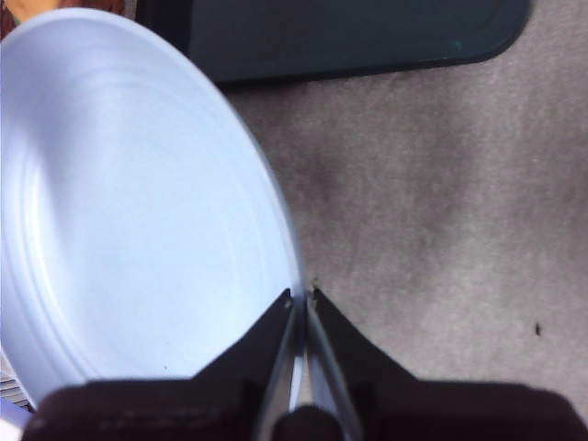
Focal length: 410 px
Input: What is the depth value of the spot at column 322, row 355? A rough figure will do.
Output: Approx. 10 centimetres.
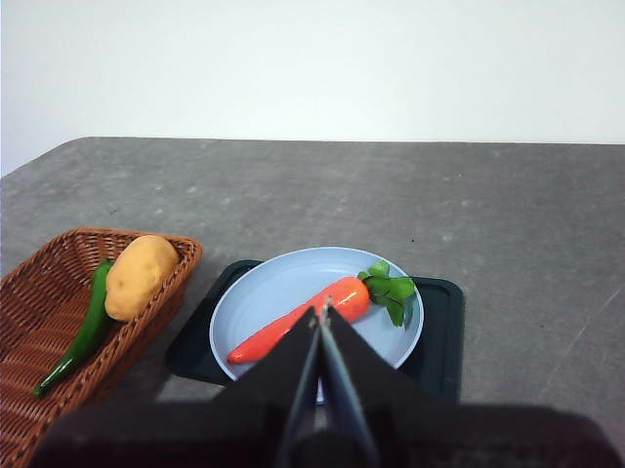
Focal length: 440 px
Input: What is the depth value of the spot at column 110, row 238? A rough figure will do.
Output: Approx. 51 centimetres.
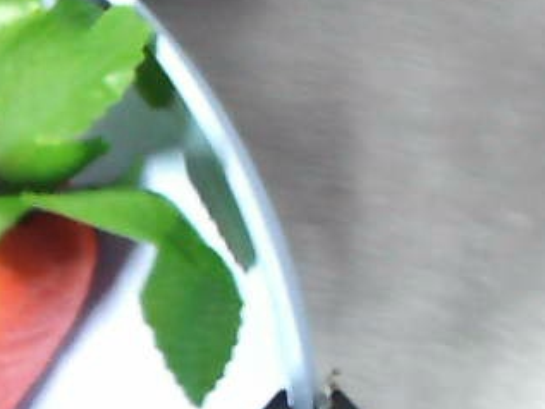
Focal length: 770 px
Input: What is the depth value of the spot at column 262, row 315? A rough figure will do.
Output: Approx. 15 centimetres.
